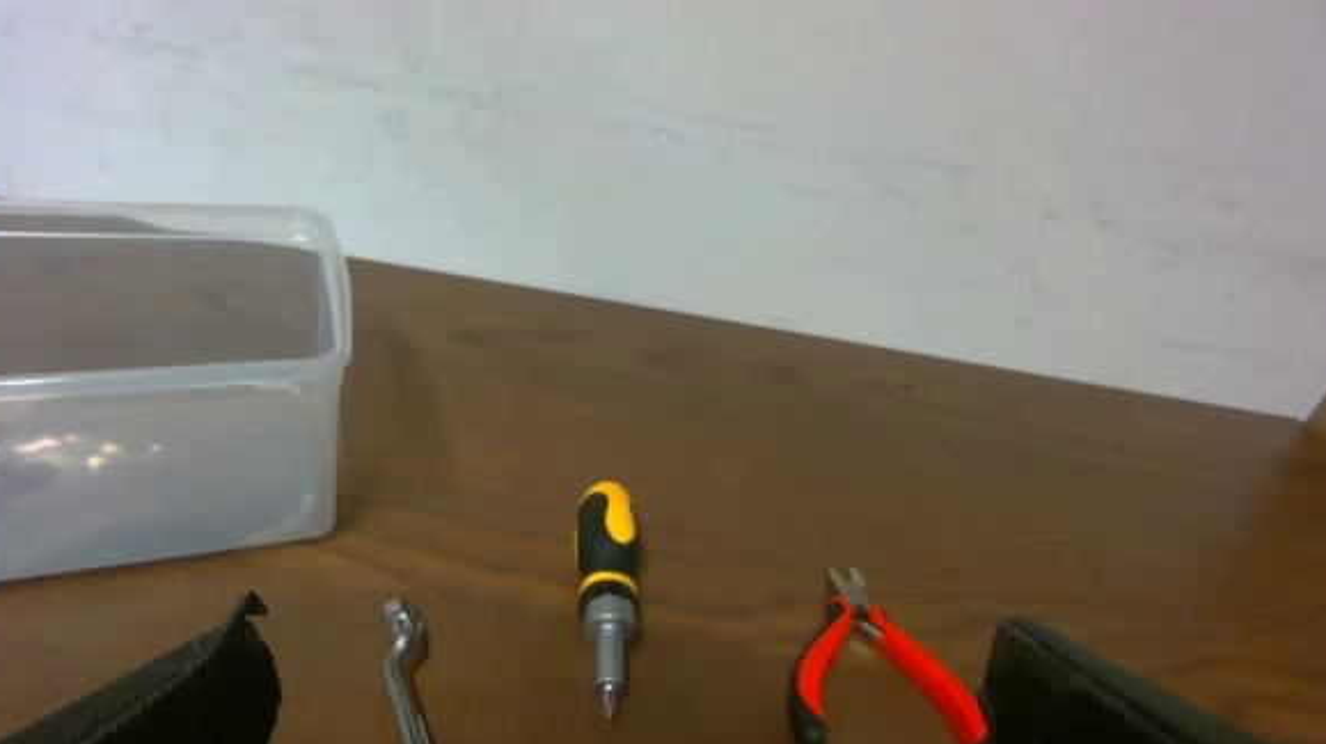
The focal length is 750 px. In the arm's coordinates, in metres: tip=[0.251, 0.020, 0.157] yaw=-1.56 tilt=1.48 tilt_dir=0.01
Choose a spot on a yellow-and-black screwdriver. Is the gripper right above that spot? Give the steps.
Yellow-and-black screwdriver: at (608, 536)
Where the gripper would land: below the image
Gap right in the image ≈ 0.007 m
Gap up in the image ≈ 0.192 m
Image right, in the arm's axes = (cos(yaw), sin(yaw)) = (cos(-1.56), sin(-1.56)) = (0.011, -1.000)
Image up, in the arm's axes = (-sin(yaw), cos(yaw)) = (1.000, 0.011)
Move = gap right × image right + gap up × image up = 0.007 × (0.011, -1.000) + 0.192 × (1.000, 0.011) = (0.192, -0.005) m
New position = tip + move = (0.251, 0.020) + (0.192, -0.005) = (0.443, 0.015) m
Distance to move = √(0.192² + (-0.005)²) = 0.192 m
Lined up (within 0.02 m)? 0.192 ≥ 0.02, so no
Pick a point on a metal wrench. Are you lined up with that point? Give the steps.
Metal wrench: at (404, 616)
Where the gripper would land: below the image
Gap right in the image ≈ -0.074 m
Gap up in the image ≈ 0.157 m
Image right, in the arm's axes = (cos(yaw), sin(yaw)) = (cos(-1.56), sin(-1.56)) = (0.011, -1.000)
Image up, in the arm's axes = (-sin(yaw), cos(yaw)) = (1.000, 0.011)
Move = gap right × image right + gap up × image up = -0.074 × (0.011, -1.000) + 0.157 × (1.000, 0.011) = (0.156, 0.076) m
New position = tip + move = (0.251, 0.020) + (0.156, 0.076) = (0.407, 0.096) m
Distance to move = √(0.156² + 0.076²) = 0.174 m
Lined up (within 0.02 m)? 0.174 ≥ 0.02, so no
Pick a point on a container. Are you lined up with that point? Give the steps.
Container: at (122, 333)
Where the gripper would land: below the image
Gap right in the image ≈ -0.264 m
Gap up in the image ≈ 0.301 m
Image right, in the arm's axes = (cos(yaw), sin(yaw)) = (cos(-1.56), sin(-1.56)) = (0.011, -1.000)
Image up, in the arm's axes = (-sin(yaw), cos(yaw)) = (1.000, 0.011)
Move = gap right × image right + gap up × image up = -0.264 × (0.011, -1.000) + 0.301 × (1.000, 0.011) = (0.298, 0.267) m
New position = tip + move = (0.251, 0.020) + (0.298, 0.267) = (0.549, 0.287) m
Distance to move = √(0.298² + 0.267²) = 0.400 m
Lined up (within 0.02 m)? 0.400 ≥ 0.02, so no
